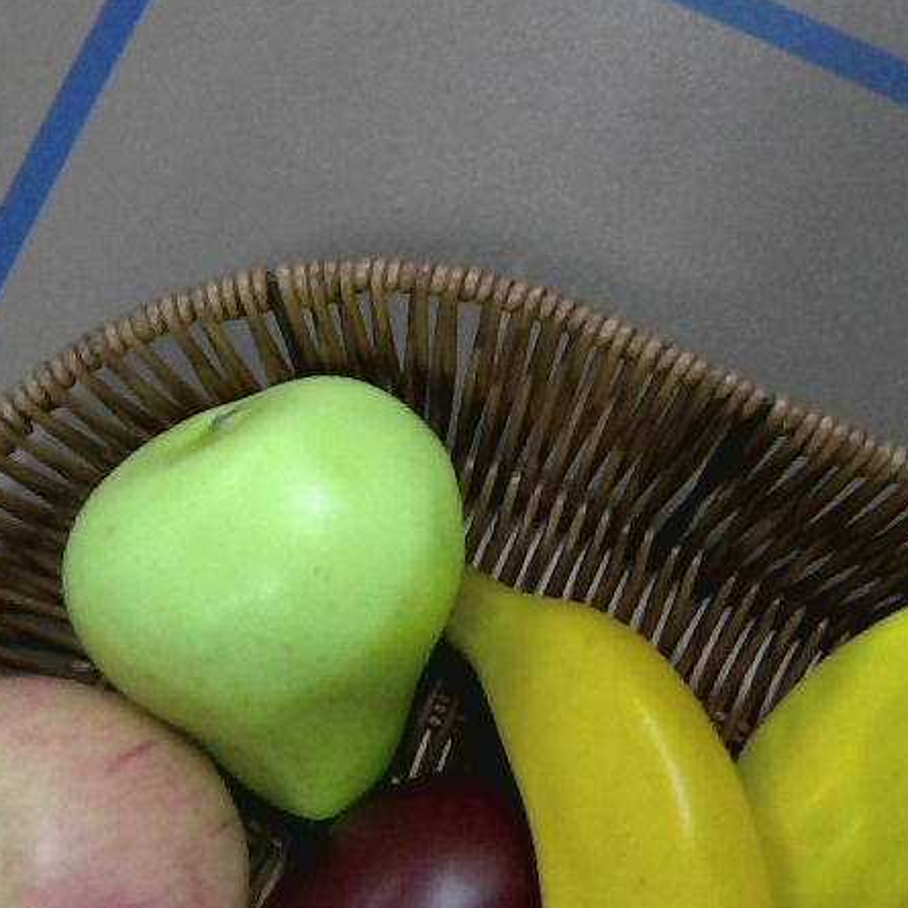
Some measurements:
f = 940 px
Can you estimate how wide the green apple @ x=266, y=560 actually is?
6.8 centimeters

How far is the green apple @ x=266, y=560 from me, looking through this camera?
15.8 centimeters

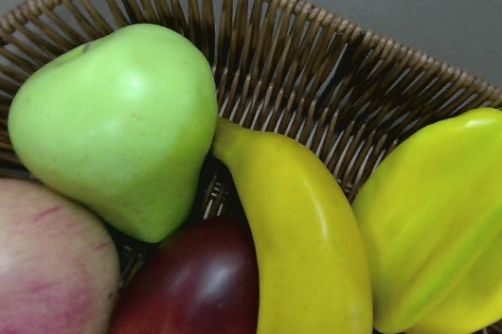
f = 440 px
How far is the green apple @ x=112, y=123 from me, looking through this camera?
14.4 centimeters

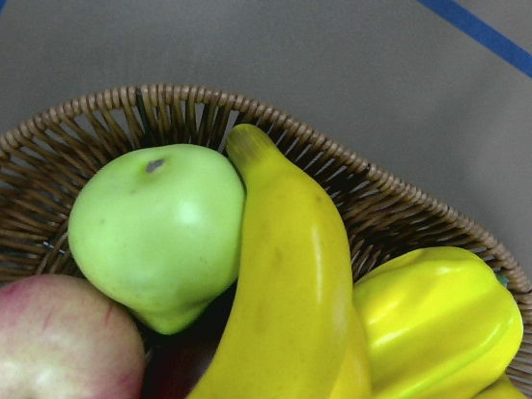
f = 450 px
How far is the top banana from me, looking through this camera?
13.0 centimeters

